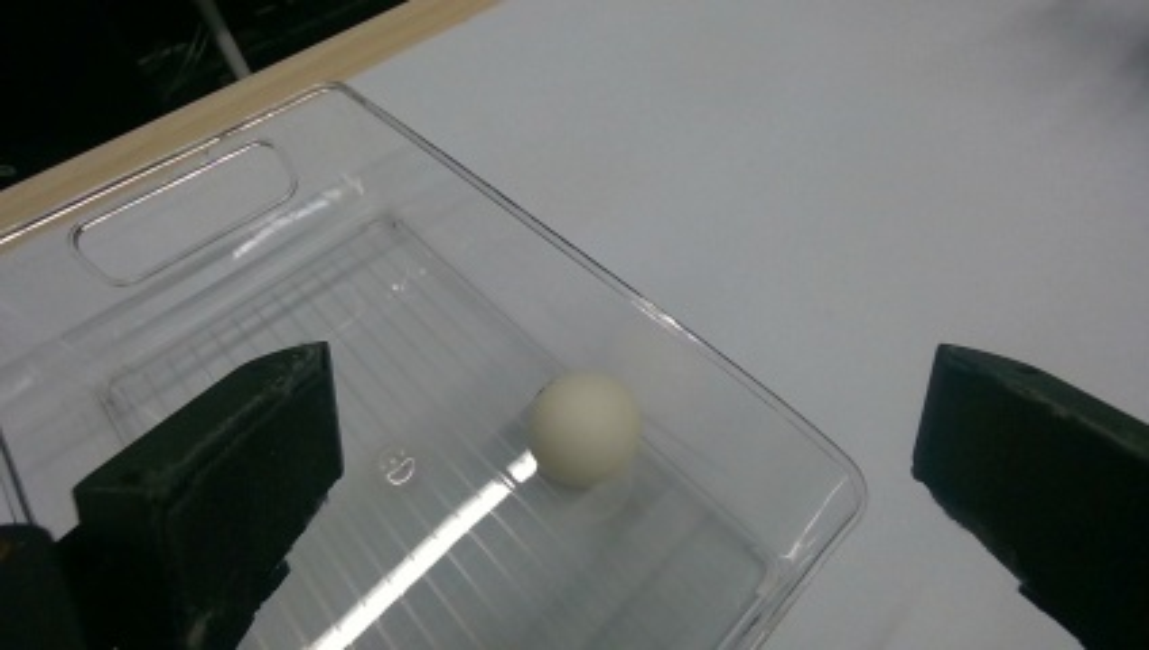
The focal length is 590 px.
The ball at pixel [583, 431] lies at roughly 20.6 cm from the camera.
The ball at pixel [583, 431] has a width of 4.1 cm.
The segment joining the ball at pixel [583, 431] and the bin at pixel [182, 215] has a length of 26.5 cm.
